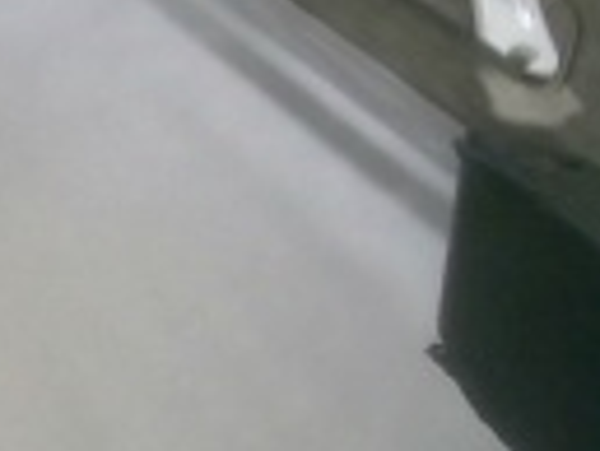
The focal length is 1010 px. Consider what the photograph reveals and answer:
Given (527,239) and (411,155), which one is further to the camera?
(411,155)

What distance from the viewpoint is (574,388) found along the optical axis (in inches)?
3.54

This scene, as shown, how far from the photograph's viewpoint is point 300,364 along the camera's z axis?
0.220m

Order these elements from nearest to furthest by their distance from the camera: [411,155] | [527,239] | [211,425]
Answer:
[527,239] < [211,425] < [411,155]

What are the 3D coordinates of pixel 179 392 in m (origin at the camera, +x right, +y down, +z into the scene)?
(-0.026, 0.035, 0.216)

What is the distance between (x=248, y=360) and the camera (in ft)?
0.721

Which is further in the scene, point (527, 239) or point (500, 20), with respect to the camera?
point (500, 20)

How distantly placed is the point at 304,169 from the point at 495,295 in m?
0.146

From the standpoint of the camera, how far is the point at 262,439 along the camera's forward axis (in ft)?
0.696

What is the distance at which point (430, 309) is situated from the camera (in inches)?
8.88

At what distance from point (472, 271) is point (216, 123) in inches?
6.06

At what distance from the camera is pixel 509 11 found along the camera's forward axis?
0.253 metres

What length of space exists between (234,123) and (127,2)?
0.050 metres

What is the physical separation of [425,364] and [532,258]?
129 mm

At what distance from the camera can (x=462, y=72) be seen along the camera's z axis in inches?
9.02

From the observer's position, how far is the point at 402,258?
0.231 m

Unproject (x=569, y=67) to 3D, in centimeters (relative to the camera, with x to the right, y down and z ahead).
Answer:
(4.8, -3.0, 20.1)

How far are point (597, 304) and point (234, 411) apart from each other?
138mm

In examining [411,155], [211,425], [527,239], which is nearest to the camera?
[527,239]

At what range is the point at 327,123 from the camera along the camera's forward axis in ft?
0.815

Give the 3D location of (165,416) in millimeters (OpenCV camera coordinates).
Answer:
(-28, 39, 214)

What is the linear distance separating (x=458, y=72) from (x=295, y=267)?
0.055m
